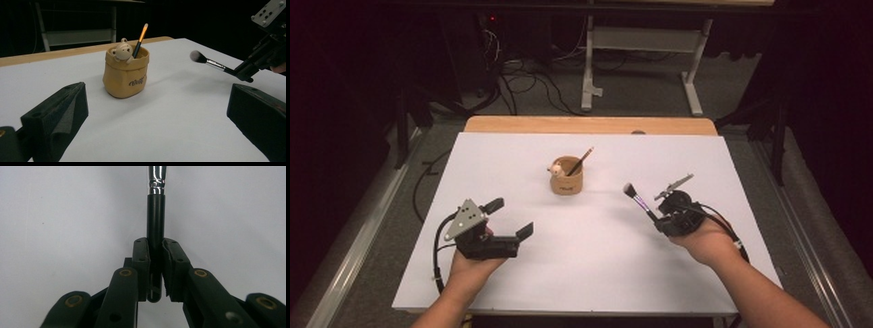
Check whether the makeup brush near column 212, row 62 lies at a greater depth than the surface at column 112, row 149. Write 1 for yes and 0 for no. 1
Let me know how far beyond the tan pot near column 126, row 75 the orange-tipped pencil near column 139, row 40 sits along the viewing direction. 0.041 m
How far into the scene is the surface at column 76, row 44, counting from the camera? 1.698 m
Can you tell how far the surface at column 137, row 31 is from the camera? 2.373 m
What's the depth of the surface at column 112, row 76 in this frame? 0.252 m
